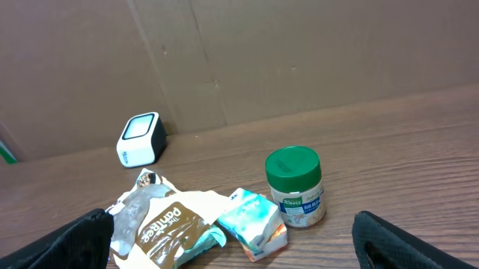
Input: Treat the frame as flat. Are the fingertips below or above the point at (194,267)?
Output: In the frame, the fingertips are above the point at (194,267).
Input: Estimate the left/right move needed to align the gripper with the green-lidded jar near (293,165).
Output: Estimate: 2.5 in right.
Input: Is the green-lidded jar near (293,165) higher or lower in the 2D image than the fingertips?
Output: In the 2D image, the green-lidded jar near (293,165) appears higher than the fingertips.
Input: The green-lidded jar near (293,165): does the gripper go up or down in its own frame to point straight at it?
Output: Shift down.
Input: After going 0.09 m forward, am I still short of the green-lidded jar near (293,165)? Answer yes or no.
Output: Yes.
